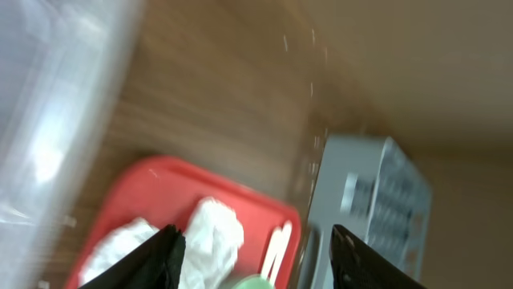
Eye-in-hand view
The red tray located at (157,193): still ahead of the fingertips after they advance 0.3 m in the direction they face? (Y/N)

N

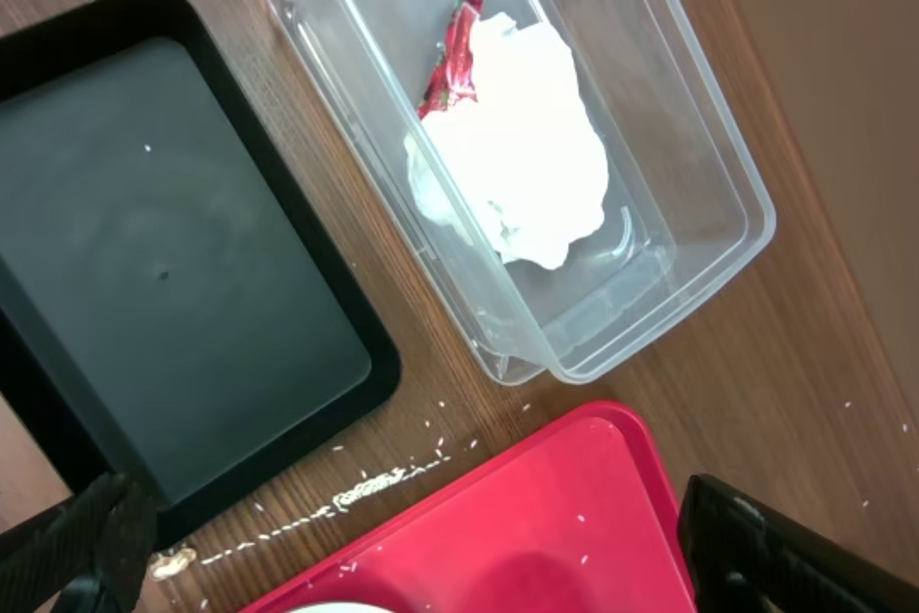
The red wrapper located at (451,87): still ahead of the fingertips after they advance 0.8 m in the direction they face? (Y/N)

N

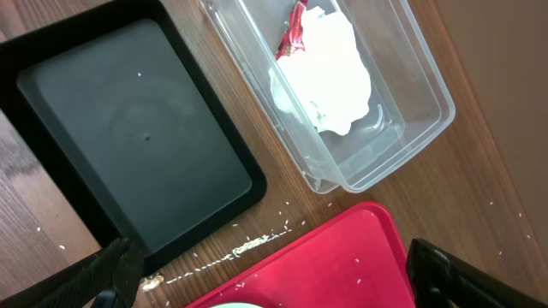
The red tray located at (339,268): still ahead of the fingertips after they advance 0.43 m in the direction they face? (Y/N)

N

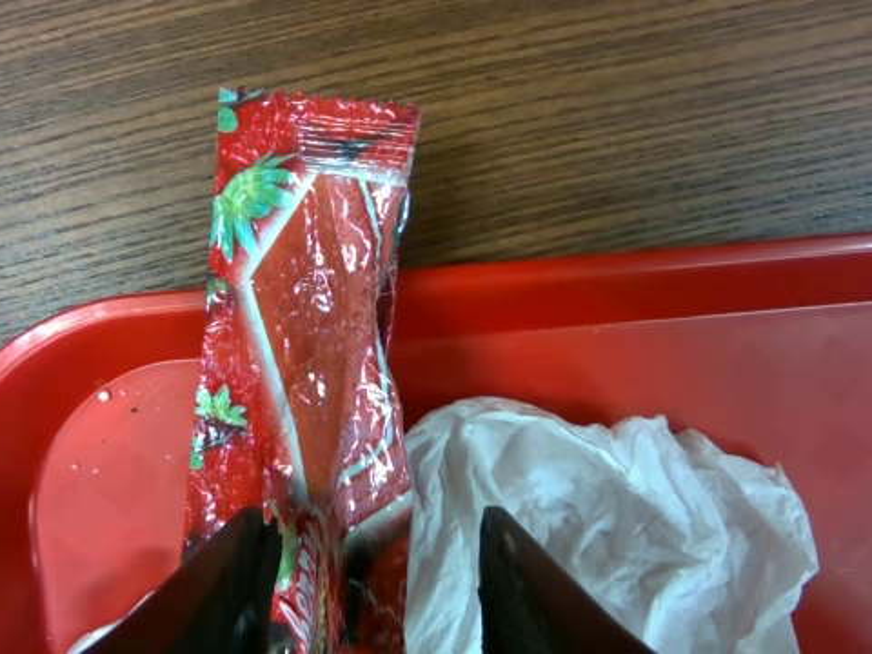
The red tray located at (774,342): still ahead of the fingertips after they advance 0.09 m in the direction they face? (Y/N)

N

